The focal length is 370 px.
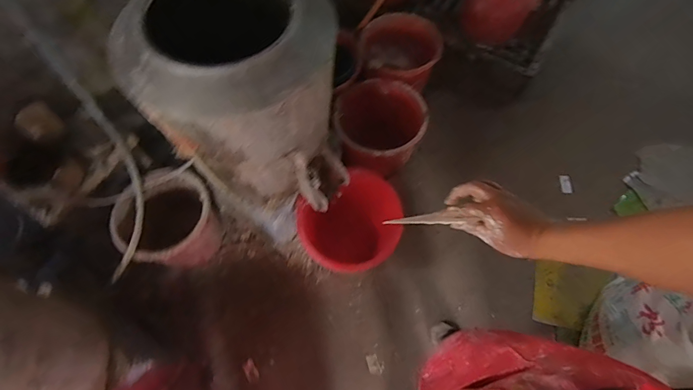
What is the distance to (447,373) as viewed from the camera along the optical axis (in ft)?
1.965

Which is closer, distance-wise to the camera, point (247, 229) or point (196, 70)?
point (196, 70)

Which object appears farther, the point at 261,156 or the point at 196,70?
the point at 261,156

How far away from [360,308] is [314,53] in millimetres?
945

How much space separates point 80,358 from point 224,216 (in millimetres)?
699

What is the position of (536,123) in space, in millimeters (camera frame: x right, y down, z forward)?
(898, -337, 1740)

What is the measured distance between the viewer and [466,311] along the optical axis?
1.371 m

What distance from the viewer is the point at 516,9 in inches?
62.78

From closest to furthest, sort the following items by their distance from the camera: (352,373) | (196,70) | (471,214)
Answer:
(471,214), (196,70), (352,373)

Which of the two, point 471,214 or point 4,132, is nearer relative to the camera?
point 471,214

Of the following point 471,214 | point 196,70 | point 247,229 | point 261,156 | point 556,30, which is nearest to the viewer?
point 471,214

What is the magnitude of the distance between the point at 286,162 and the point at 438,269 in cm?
83.7

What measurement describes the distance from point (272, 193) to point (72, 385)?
25.64 inches

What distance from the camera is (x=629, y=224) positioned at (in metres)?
0.361

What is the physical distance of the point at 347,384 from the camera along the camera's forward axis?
4.175 ft

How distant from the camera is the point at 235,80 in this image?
67.1cm

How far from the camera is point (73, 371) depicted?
2.713 feet

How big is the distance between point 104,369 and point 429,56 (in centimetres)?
151.5

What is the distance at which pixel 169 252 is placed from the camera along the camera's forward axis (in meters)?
1.204

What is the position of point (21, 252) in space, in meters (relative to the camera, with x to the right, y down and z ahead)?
(-1.079, 0.191, 1.220)

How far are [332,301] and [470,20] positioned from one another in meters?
1.461

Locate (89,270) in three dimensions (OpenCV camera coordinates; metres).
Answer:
(-0.997, 0.292, 1.424)

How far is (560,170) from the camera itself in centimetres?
173.9
